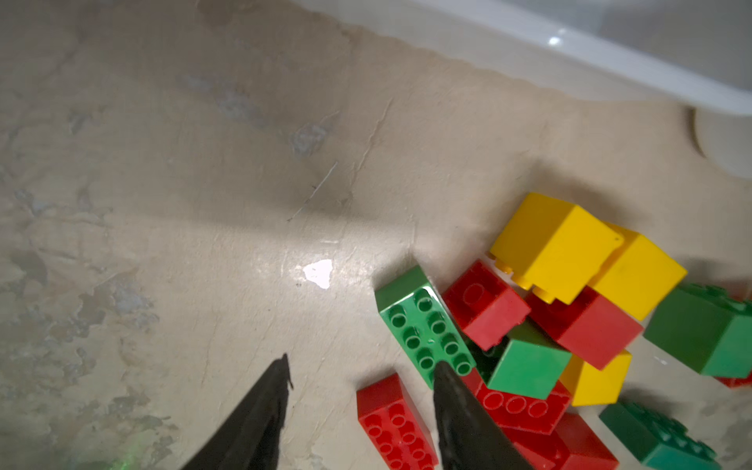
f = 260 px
Report the distance the green lego @ 651,434 lies ahead of the fingertips along the gripper's heading. Report lengths in inches. Number only.
Answer: 1.4
Report the distance the small green brick @ 408,302 lies ahead of the fingertips along the gripper's heading. Report lengths in inches. Number only.
Answer: 1.9
Report the distance the red lego @ 489,309 lies ahead of the fingertips along the gripper's heading. Report lengths in inches. Number only.
Answer: 1.5
Lining up with the green lego @ 651,434 — what's the left/right and up/down move for the gripper in inches?
Answer: right: 7.7 / down: 4.2
